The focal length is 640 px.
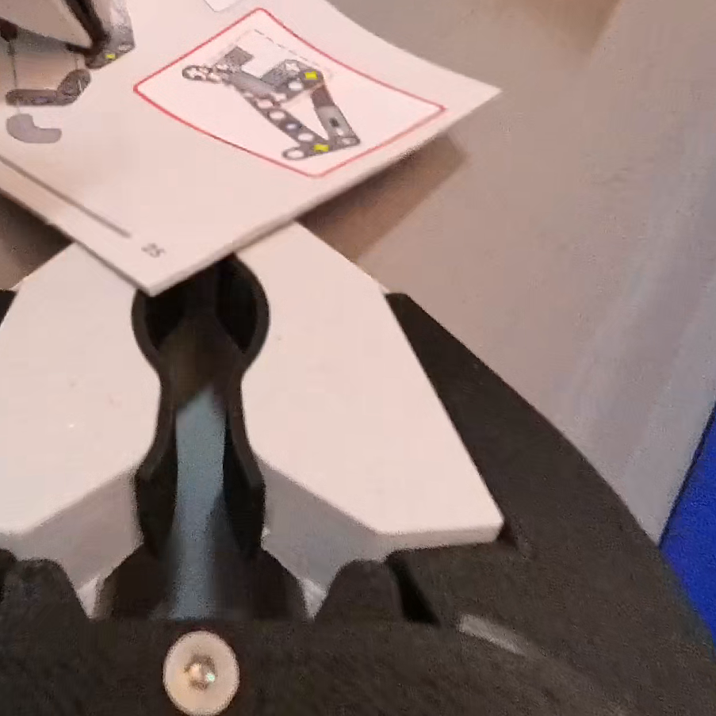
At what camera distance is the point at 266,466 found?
7.3 centimetres

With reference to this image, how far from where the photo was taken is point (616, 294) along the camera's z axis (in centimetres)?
18.2

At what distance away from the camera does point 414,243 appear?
16.4 centimetres

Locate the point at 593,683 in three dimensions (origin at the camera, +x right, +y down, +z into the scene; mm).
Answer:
(17, 25, 66)

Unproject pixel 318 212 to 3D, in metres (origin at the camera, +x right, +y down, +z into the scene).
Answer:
(-0.011, -0.036, 0.155)

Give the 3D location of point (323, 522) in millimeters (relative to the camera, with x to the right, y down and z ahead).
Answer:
(-5, 16, 72)

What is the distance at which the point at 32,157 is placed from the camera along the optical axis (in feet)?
0.410

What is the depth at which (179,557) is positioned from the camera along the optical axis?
0.457 feet

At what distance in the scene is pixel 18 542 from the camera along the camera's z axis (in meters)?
0.061

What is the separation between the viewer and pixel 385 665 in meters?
0.058

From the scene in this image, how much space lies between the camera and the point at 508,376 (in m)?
0.170

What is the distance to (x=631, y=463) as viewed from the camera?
178 mm
